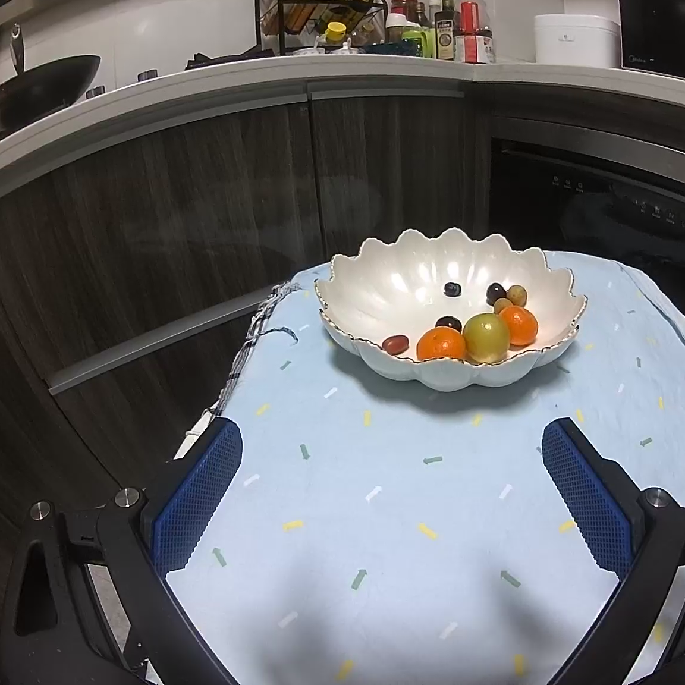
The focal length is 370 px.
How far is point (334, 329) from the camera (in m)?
0.32
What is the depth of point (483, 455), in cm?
26.9
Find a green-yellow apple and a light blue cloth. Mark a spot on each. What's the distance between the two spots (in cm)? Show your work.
Green-yellow apple: at (487, 336), depth: about 33.3 cm
Light blue cloth: at (396, 507), depth: about 23.4 cm
Offset in the image plane: about 14.5 cm
Depth offset = 33.3 - 23.4 = 9.9 cm
Straight-line distance = sqrt(offset in the image plane^2 + depth offset^2) = sqrt(14.5^2 + 9.9^2) = 17.6 cm
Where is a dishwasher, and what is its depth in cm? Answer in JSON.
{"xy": [634, 222], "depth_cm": 52.5}
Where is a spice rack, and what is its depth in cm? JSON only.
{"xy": [319, 13], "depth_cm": 76.0}
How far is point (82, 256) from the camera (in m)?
0.40
